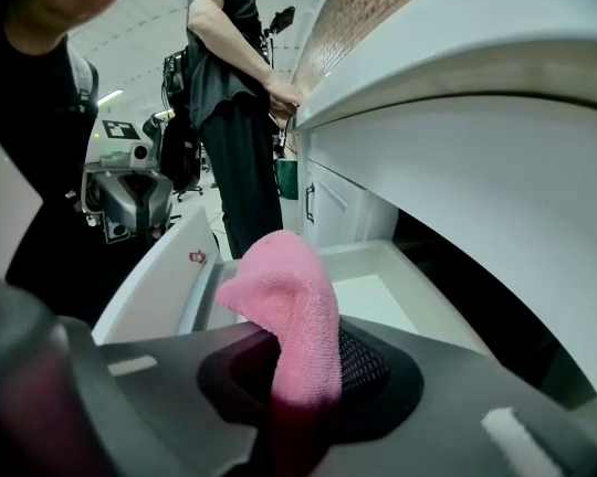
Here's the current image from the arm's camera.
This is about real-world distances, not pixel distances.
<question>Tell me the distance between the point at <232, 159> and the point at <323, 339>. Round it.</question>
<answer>~21 inches</answer>
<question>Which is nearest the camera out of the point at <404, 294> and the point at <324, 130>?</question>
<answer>the point at <404, 294></answer>
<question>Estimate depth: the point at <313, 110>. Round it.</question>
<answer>~9 inches</answer>
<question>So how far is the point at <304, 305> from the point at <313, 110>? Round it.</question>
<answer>~12 inches</answer>
